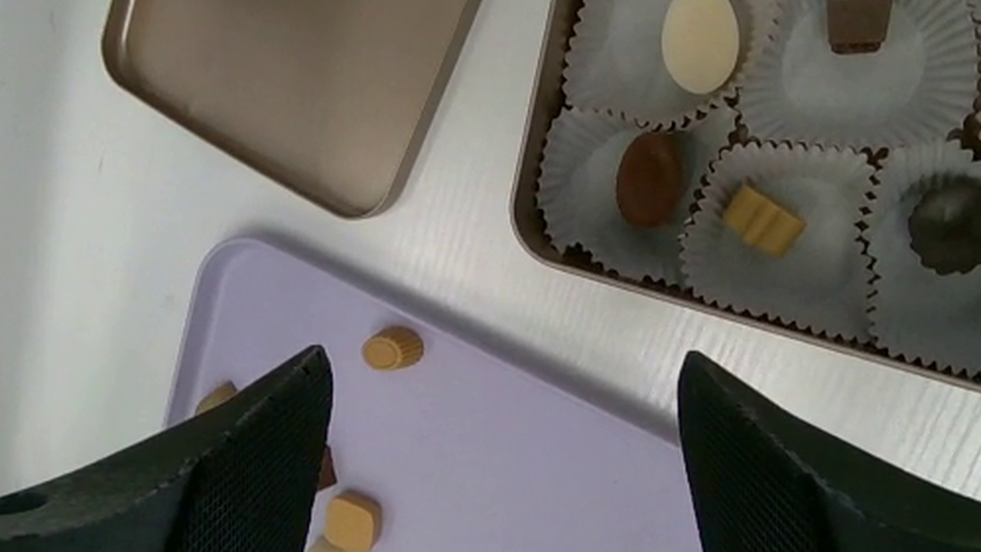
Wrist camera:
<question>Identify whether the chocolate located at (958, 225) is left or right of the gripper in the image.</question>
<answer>Right</answer>
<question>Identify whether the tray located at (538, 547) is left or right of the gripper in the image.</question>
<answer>Right</answer>
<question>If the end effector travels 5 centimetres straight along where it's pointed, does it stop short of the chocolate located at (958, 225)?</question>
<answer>Yes</answer>
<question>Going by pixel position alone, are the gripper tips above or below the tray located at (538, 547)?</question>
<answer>Above</answer>
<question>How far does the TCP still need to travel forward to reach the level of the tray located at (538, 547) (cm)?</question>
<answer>Around 5 centimetres</answer>
